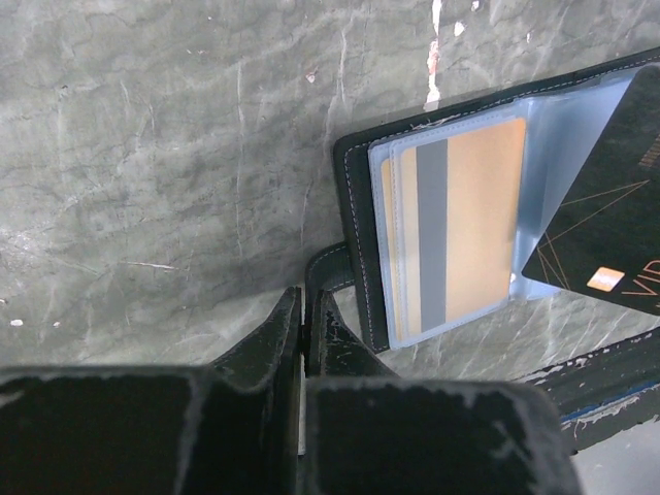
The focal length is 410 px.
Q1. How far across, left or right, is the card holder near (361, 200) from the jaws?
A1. 1.0 cm right.

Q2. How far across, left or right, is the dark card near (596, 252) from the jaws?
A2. 10.4 cm right.

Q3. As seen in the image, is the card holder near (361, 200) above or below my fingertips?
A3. Above.

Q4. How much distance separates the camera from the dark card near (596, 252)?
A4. 15.7 cm.

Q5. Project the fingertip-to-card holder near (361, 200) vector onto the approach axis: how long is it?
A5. 2.4 cm.

